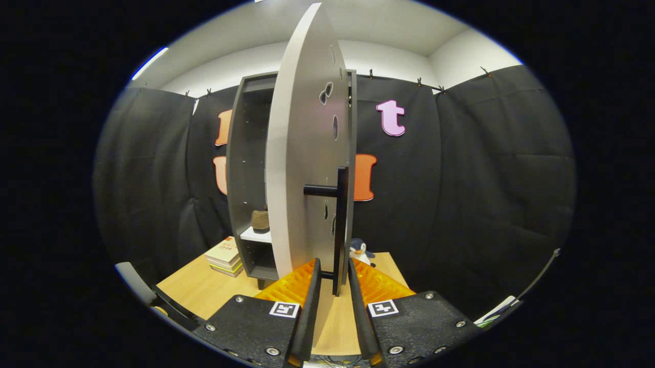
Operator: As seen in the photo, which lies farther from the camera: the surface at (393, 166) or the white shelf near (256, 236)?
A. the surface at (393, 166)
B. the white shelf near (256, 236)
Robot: A
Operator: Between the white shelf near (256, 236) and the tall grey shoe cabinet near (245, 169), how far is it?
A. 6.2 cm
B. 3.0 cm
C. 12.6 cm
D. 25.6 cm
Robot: D
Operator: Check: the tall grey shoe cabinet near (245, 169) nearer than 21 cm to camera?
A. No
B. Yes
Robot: A
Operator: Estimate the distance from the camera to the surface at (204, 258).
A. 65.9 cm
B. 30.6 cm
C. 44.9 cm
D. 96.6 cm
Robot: A
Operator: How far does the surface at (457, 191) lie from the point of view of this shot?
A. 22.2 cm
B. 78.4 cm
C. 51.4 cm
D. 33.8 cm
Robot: B
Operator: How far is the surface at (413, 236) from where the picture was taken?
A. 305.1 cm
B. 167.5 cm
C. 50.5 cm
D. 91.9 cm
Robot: D
